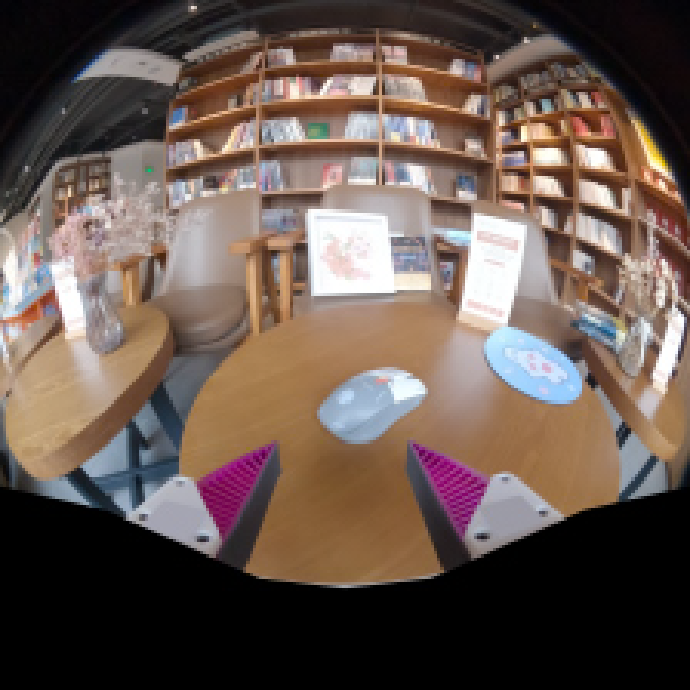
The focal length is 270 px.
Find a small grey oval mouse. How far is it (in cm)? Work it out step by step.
Location: (361, 408)
Opposite edges: (352, 379), (389, 425)
Apparent size = sqrt((389 - 352)^2 + (425 - 379)^2) = 59 px
Actual size ≈ 6.1 cm
Depth = focal length * actual size / apparent size = 270 * 6.1 / 59 = 27.9 cm
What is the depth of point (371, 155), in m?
1.685
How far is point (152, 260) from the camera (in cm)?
104.6
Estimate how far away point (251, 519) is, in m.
0.089
